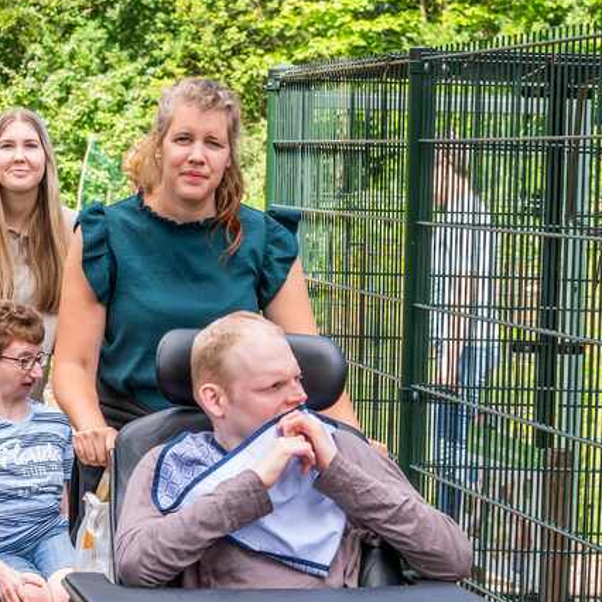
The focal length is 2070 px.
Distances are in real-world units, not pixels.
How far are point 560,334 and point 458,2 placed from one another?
28.7m

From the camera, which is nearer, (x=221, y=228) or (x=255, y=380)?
(x=255, y=380)

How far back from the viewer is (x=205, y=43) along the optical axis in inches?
1639

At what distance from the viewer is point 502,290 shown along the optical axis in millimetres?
6544

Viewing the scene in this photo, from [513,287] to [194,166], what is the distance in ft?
4.53

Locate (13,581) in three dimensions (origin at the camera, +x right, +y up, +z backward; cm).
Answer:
(-87, -84, -623)

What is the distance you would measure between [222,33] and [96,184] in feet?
43.2

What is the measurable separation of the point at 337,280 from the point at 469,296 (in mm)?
1597

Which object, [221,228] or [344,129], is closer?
[221,228]

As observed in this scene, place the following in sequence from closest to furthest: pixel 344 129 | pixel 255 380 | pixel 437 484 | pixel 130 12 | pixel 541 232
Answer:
1. pixel 255 380
2. pixel 541 232
3. pixel 437 484
4. pixel 344 129
5. pixel 130 12

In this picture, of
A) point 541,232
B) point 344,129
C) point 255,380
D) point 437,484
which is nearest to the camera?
point 255,380

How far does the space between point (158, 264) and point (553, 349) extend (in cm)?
122

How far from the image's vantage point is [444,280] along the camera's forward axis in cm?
675

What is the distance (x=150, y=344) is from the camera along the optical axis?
5.67m

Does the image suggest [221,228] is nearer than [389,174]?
Yes

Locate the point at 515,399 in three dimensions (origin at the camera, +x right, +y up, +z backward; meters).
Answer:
(0.66, -0.30, -6.35)

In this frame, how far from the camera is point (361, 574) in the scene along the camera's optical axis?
4.57 m

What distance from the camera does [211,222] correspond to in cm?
572

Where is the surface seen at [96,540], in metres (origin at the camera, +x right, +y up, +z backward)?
(-0.60, -0.70, -6.07)

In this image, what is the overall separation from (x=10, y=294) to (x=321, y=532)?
276 centimetres

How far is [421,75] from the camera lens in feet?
22.4

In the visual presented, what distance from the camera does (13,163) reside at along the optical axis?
695 cm

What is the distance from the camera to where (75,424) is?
5.47m
